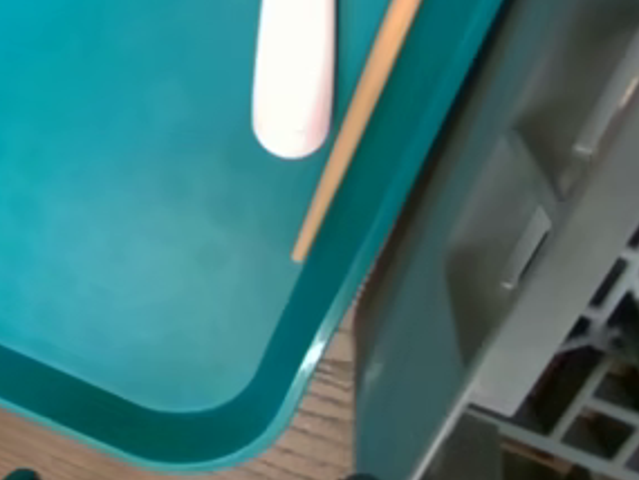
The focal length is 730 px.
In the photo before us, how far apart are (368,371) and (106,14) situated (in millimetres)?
123

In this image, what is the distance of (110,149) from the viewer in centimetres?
21.9

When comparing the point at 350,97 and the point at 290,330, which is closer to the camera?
the point at 350,97

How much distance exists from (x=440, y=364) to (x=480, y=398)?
17mm

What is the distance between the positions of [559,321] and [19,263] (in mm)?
186

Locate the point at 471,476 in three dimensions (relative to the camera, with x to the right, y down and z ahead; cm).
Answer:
(3.8, 6.1, 19.7)

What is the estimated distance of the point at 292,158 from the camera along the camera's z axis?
0.702 feet

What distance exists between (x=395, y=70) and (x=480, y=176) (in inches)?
2.04

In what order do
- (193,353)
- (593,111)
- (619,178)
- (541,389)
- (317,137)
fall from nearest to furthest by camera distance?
(619,178), (593,111), (317,137), (541,389), (193,353)

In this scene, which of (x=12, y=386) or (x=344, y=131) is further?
(x=12, y=386)

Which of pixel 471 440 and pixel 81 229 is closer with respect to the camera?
pixel 471 440

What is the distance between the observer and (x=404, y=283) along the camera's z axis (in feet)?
0.618

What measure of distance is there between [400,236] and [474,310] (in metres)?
0.068

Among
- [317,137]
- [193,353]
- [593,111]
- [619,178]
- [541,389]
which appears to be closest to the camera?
[619,178]

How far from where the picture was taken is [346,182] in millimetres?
212

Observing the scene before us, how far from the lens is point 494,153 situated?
15.5 cm

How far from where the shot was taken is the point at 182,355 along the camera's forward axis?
0.812ft

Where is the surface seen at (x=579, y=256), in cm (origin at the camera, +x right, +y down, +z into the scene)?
(3.6, 0.2, 11.2)

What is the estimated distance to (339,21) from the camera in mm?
197

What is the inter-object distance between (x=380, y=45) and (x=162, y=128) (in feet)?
0.220

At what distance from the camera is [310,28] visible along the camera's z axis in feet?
0.629

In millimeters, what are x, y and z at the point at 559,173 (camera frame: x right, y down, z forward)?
(39, -11, 130)

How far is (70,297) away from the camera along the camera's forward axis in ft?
0.797
